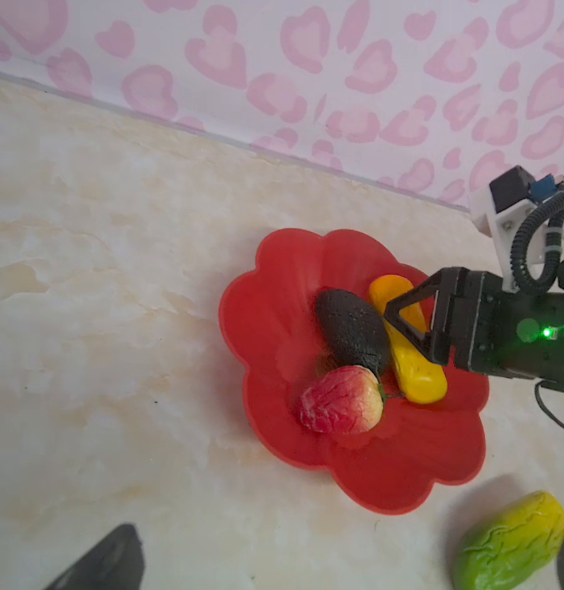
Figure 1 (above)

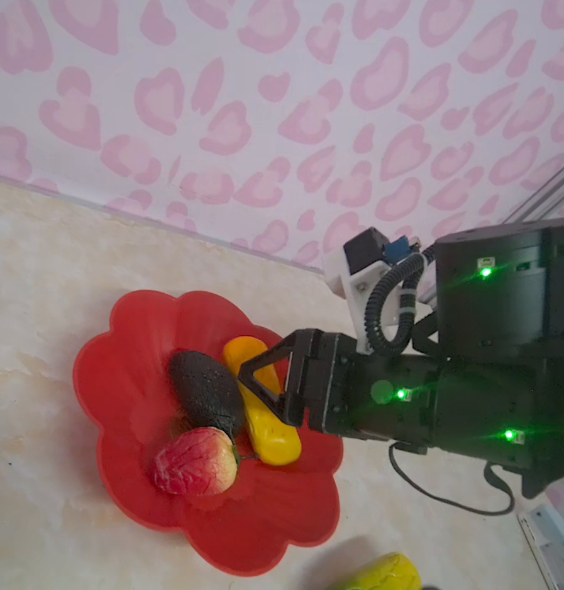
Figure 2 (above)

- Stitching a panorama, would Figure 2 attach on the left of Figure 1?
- No
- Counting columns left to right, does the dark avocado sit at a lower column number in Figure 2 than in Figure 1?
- Yes
